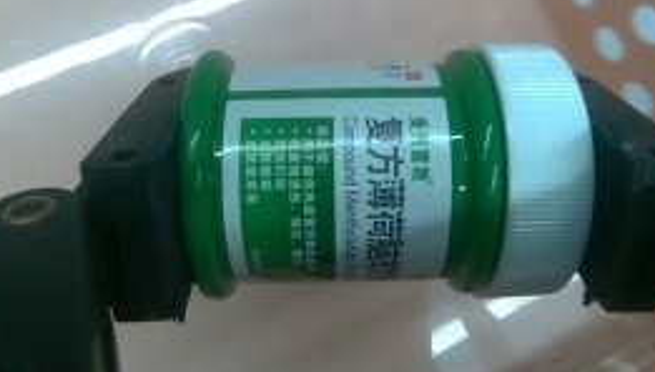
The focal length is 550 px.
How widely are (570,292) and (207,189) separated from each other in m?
0.12

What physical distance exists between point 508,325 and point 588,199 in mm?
90

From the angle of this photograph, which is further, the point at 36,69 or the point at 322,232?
the point at 36,69

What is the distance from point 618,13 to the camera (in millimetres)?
120

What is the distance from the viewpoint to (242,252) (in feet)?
0.24

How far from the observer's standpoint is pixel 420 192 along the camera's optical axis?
0.236 ft

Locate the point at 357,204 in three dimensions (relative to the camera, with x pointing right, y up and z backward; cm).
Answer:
(0.4, -0.2, -7.3)

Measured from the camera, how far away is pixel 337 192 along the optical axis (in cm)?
7.2

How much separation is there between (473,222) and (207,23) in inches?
4.05

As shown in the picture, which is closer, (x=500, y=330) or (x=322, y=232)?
(x=322, y=232)

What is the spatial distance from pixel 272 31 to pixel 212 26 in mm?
17

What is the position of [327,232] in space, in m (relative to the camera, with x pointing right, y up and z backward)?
(0.000, -0.006, -0.074)

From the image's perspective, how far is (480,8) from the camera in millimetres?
147

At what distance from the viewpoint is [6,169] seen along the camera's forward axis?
0.15 m

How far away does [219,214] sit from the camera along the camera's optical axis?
72mm

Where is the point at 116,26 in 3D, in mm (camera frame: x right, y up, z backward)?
(-58, 44, -147)

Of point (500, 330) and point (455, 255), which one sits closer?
point (455, 255)

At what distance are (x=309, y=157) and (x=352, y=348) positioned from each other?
0.09 meters

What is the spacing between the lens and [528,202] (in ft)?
0.23

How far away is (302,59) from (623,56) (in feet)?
0.27

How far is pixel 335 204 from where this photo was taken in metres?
0.07
